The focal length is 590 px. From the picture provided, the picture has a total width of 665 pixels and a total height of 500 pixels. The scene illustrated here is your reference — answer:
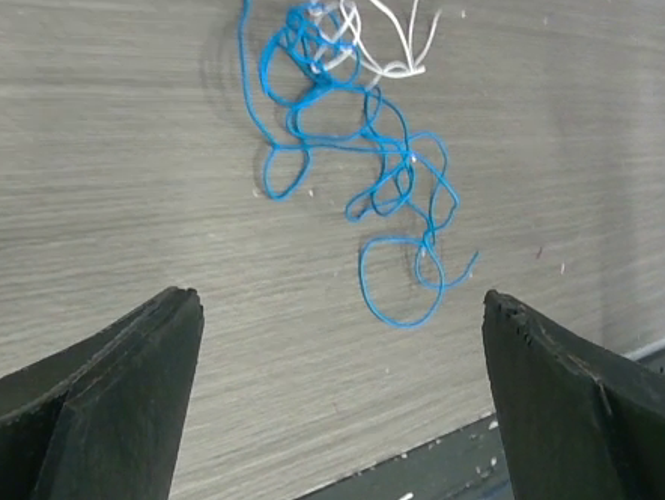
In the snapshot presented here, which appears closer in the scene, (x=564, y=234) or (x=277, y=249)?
(x=277, y=249)

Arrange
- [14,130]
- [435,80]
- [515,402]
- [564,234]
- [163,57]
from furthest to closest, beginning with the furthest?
1. [564,234]
2. [435,80]
3. [163,57]
4. [14,130]
5. [515,402]

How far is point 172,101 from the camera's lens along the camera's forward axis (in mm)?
279

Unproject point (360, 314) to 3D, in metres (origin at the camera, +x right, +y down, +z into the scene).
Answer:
(0.017, 0.038, 0.355)

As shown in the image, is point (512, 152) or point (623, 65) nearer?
point (512, 152)

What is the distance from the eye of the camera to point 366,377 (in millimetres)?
362

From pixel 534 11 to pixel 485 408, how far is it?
296 mm

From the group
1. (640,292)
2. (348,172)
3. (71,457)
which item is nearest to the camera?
(71,457)

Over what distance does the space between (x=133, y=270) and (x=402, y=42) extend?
0.21 m

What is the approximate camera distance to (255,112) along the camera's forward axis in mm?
304

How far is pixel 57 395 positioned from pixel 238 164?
0.23 meters

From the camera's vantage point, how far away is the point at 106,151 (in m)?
0.26

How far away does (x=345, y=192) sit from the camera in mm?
341

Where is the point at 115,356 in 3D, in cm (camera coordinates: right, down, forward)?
(-3.6, 1.8, 9.9)

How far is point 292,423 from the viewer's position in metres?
0.33

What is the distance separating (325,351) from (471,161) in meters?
0.17

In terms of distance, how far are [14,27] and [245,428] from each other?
0.711 feet

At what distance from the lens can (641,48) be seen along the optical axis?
1.707ft

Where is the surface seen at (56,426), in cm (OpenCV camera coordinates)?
(-3.5, 2.3, 7.7)

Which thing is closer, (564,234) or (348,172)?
(348,172)

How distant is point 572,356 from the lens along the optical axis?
97 mm

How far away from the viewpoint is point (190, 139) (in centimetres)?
28.6

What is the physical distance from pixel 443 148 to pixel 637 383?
312mm
